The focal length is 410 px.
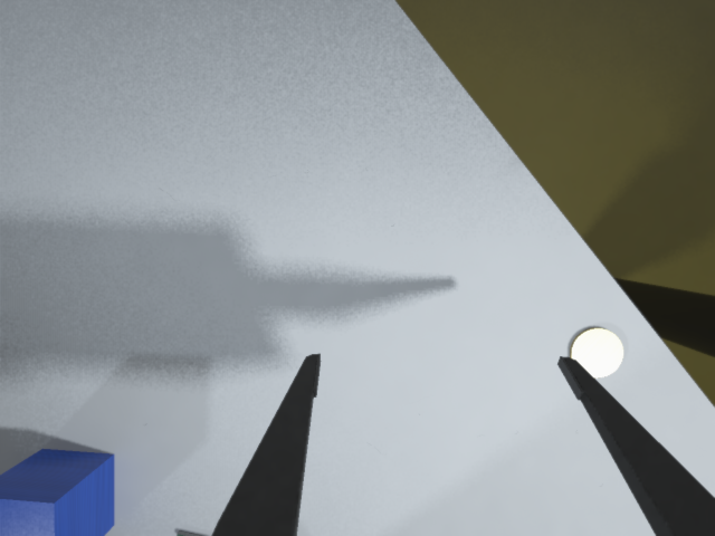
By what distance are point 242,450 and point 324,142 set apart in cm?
16.2

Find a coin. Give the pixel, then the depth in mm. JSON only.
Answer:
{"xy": [598, 351], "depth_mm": 193}

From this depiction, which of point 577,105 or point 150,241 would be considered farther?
point 577,105

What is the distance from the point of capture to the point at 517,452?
201 mm

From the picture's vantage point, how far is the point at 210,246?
0.663 feet

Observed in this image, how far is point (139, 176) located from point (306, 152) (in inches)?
3.34

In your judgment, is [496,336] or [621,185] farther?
[621,185]

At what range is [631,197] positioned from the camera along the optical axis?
1.084 meters

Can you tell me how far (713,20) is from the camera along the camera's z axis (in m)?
1.039

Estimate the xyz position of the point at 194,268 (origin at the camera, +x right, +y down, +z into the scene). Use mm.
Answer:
(-82, 0, 203)

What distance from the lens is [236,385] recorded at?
0.207 m

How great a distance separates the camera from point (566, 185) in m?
1.091

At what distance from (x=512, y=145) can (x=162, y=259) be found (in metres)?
1.076

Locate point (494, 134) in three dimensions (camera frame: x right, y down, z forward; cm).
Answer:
(6.4, -6.3, 19.0)

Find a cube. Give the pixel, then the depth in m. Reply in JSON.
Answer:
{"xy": [58, 495], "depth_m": 0.179}

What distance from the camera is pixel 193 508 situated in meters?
0.214

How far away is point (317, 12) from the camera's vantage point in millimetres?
190

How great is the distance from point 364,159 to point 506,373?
0.125 meters
